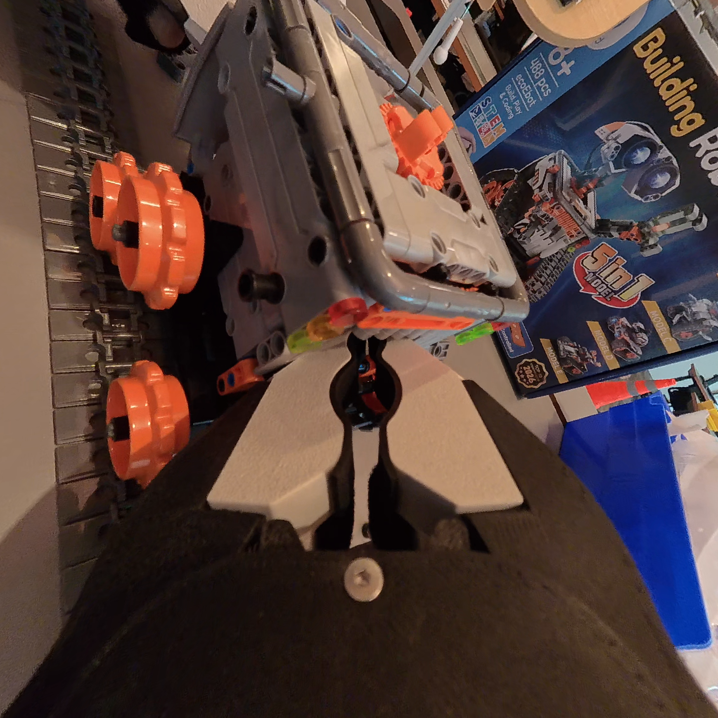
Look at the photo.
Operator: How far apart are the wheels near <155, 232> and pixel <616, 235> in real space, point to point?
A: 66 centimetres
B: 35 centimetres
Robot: B: 35 centimetres
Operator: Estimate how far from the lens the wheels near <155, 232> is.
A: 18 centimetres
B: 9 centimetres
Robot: B: 9 centimetres
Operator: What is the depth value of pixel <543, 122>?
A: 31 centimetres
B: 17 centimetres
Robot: A: 31 centimetres
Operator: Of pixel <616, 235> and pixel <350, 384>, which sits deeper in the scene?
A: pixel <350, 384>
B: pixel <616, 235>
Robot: B: pixel <616, 235>
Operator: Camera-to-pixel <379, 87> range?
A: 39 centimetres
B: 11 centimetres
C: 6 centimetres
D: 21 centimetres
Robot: B: 11 centimetres
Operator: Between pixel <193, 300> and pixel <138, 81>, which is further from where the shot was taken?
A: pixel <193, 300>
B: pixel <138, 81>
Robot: B: pixel <138, 81>
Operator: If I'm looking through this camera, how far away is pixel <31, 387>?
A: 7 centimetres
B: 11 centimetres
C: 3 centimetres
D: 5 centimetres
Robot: B: 11 centimetres
